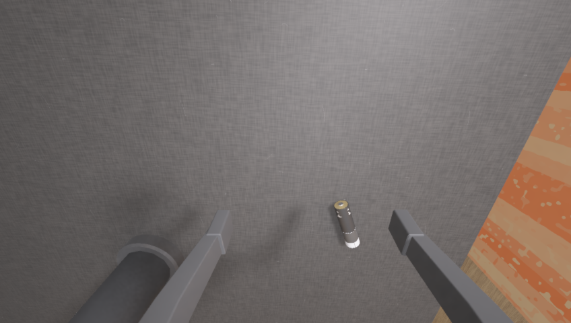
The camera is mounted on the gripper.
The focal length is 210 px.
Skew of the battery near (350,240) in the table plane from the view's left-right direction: 70°
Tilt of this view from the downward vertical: 24°
